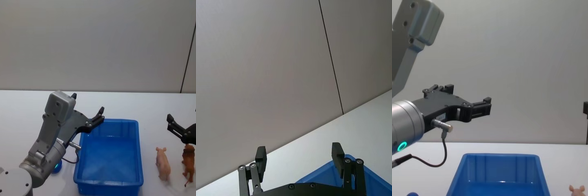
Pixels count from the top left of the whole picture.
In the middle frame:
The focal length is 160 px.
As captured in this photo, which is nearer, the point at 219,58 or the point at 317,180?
the point at 317,180

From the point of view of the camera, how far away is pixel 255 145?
0.553m

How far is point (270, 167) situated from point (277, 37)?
16.26 inches

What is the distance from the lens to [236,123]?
513 mm

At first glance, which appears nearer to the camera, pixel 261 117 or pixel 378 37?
pixel 261 117

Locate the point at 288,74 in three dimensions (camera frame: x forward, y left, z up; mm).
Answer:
(555, 21, 81)

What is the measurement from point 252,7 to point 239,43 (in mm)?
115

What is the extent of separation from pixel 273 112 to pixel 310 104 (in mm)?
149

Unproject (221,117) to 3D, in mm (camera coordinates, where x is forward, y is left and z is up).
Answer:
(491, 223, -59)

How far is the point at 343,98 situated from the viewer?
0.674 metres

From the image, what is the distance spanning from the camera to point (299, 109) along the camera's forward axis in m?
0.599

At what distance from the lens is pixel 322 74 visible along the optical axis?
61.2 cm

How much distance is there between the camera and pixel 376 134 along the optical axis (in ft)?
1.702

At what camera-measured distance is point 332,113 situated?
0.665 metres

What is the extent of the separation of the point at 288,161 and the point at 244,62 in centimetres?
33.7

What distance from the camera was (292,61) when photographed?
553mm

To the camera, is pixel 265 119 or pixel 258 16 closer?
pixel 258 16

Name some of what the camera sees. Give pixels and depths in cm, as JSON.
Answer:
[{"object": "box", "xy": [375, 183], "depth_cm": 30.2}]
